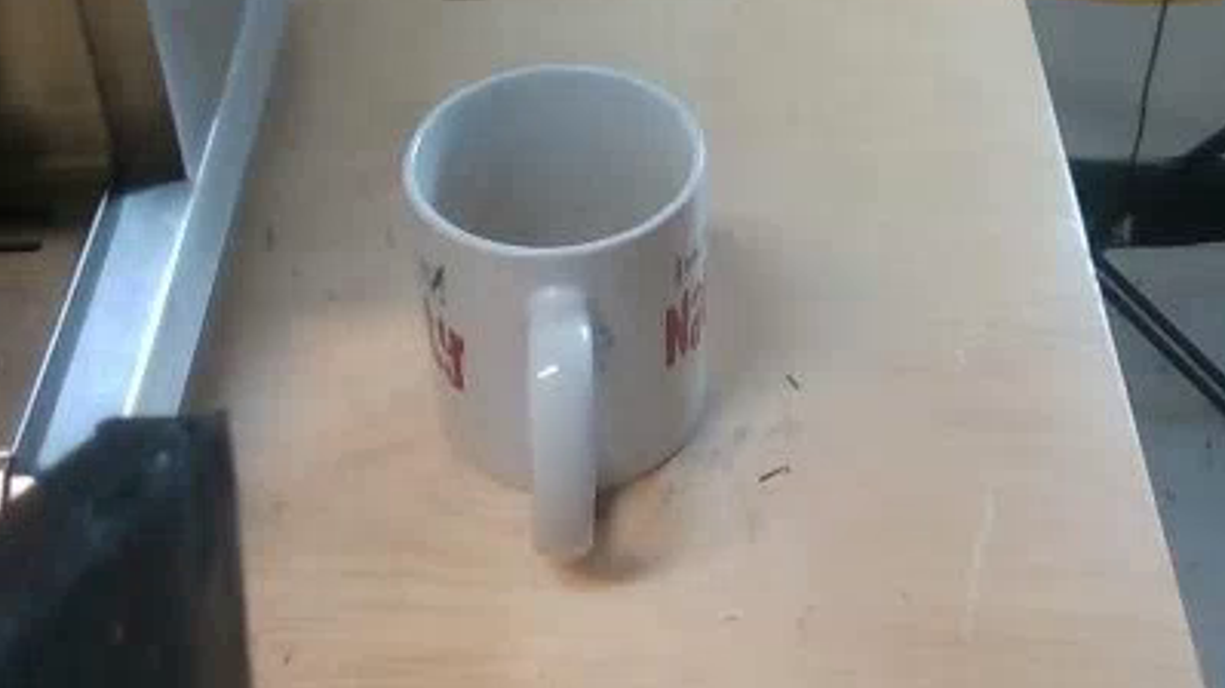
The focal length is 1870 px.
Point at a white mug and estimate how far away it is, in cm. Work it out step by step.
Position in the image: (551, 176)
Opposite edges: (554, 66), (554, 554)
Size in the image = 554 − 66 = 488 px
Actual size ≈ 13.9 cm
Depth = focal length × actual size / size in the image = 1870 × 13.9 / 488 = 53.3 cm
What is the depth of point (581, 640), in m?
0.494
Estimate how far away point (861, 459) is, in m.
0.545
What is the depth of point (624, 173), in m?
0.552
